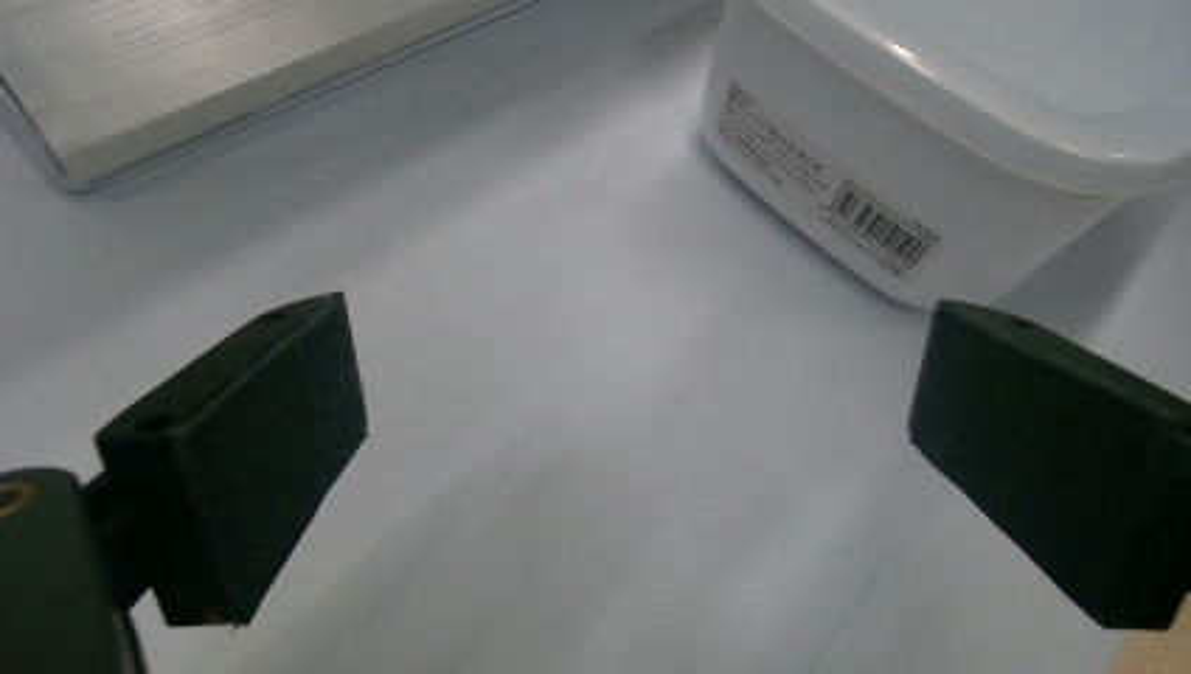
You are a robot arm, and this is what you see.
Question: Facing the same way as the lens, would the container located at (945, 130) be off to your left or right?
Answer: right

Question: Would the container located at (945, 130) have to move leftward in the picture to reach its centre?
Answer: yes

